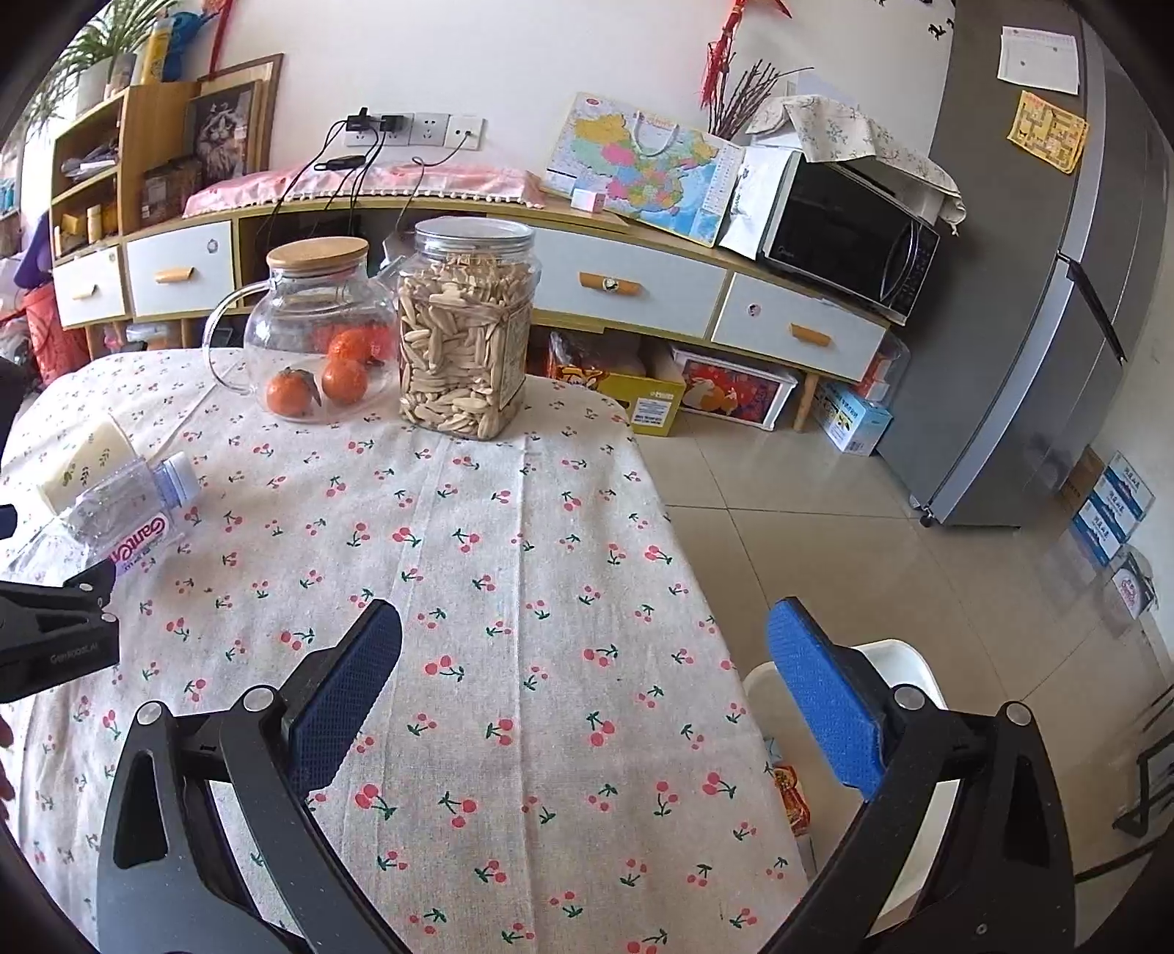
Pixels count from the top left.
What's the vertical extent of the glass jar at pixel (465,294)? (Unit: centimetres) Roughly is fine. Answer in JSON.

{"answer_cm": 15}

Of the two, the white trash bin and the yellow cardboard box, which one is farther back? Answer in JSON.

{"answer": "yellow cardboard box"}

